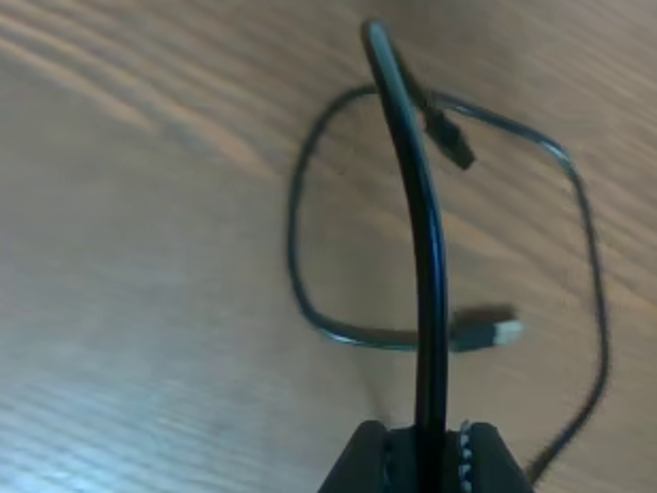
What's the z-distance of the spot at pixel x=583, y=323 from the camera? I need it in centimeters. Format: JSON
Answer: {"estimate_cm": 34.5}
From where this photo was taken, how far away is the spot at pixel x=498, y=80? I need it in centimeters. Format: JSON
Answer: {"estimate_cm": 35.1}
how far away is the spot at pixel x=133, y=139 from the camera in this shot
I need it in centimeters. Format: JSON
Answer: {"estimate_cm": 32.3}
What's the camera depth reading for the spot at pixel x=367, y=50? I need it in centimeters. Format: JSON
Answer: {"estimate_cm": 33.7}
